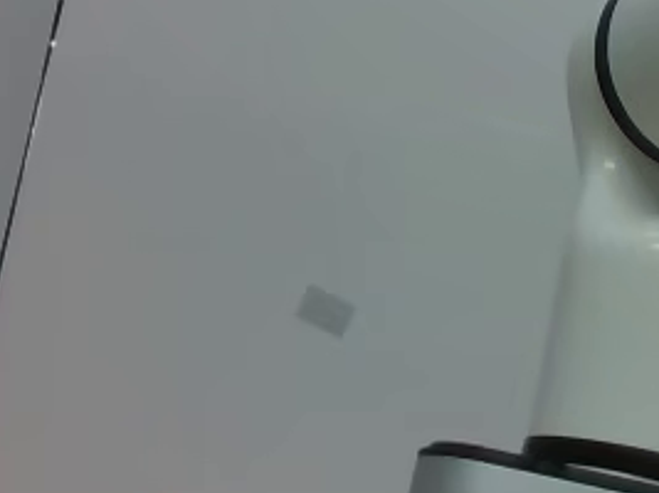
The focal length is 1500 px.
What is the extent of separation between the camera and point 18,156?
2.859 ft

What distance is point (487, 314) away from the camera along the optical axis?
0.818 meters

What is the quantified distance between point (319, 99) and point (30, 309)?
204mm

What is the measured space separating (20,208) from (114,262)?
65mm

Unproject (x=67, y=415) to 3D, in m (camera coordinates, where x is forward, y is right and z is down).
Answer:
(0.860, -0.148, 0.096)

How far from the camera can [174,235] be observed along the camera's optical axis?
2.806ft

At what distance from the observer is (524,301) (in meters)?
0.814

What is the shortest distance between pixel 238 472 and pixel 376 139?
201mm

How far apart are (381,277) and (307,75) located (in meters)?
0.122

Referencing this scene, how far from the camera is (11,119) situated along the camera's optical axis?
0.855m

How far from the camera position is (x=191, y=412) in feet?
2.777

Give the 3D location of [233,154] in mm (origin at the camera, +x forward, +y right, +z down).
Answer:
(852, -54, -53)

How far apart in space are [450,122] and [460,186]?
3.6cm

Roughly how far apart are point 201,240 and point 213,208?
0.019m

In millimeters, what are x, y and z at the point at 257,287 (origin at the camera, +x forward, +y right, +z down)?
(844, -40, 23)

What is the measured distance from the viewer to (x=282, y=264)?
842mm

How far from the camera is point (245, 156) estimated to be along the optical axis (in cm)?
85.0

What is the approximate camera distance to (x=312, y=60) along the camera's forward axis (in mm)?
846
